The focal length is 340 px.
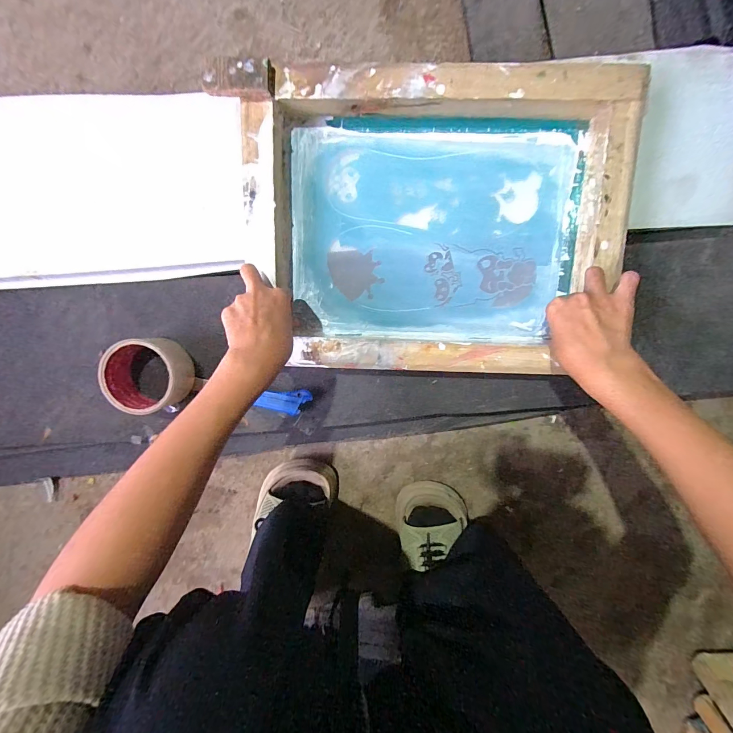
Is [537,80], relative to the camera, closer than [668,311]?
Yes

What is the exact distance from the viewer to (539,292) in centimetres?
40.5

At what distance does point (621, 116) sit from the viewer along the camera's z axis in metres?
0.35

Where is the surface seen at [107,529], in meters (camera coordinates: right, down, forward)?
(-0.172, 0.109, 0.223)

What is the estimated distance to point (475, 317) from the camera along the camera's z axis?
413mm

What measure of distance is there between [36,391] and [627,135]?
754 mm

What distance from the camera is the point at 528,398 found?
421mm

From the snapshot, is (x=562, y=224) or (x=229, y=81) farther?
(x=562, y=224)

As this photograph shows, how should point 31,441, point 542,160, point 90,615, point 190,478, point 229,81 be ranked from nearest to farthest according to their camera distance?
point 90,615 < point 190,478 < point 229,81 < point 542,160 < point 31,441

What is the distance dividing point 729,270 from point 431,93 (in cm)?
39.9

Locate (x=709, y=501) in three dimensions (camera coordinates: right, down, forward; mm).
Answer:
(232, 92, 227)

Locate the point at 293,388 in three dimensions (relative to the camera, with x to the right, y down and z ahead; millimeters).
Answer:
(-92, 28, 427)

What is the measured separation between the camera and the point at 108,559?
8.61 inches

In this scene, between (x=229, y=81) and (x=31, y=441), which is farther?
(x=31, y=441)

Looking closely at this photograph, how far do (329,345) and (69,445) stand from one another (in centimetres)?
36.8

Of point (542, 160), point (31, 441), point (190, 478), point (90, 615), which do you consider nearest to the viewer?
point (90, 615)

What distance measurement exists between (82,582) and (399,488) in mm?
383

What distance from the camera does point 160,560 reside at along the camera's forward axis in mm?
251

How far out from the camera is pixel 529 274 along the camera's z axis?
0.40 meters

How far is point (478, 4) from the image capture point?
0.41 meters

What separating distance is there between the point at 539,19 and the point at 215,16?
0.40 meters

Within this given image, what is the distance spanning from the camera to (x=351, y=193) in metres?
0.40

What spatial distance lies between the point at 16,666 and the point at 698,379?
2.134 ft
